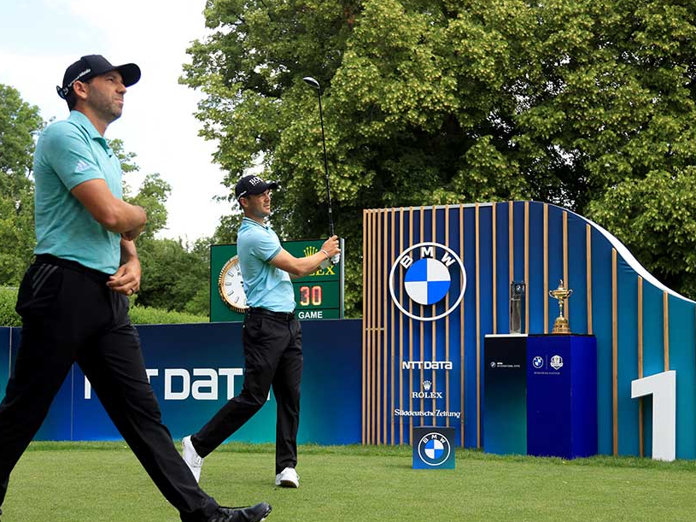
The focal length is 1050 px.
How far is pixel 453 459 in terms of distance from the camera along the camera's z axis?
832 centimetres

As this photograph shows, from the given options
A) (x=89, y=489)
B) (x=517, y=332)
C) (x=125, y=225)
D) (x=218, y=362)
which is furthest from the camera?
(x=218, y=362)

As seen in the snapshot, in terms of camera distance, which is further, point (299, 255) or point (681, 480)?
point (299, 255)

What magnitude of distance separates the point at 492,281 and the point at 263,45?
682 inches

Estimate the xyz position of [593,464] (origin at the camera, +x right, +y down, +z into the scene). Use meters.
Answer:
(2.16, 1.79, 9.31)

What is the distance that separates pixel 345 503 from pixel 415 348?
216 inches

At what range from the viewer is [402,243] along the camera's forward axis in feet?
37.8

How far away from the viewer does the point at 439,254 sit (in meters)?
11.3

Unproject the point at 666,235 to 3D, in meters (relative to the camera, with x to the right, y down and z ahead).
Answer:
(6.33, -0.50, 21.25)

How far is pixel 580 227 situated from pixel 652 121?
1225cm

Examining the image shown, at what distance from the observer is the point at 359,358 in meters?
11.8

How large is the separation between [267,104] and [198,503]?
21796mm

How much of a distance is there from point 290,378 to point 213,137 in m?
19.7

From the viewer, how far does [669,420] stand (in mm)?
9621

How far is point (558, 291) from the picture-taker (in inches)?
399

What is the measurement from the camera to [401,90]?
22181 millimetres

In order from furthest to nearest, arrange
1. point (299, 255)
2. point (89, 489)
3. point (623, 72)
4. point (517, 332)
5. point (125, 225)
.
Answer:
point (623, 72) > point (299, 255) > point (517, 332) > point (89, 489) > point (125, 225)

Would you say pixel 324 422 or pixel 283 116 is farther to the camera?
pixel 283 116

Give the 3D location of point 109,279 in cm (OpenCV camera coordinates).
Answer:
(-92, 7, 402)

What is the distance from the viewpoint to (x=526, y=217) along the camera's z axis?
10868mm

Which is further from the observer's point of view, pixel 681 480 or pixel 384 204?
pixel 384 204

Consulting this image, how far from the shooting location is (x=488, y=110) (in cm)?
2364

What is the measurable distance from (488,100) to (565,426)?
14.6 m
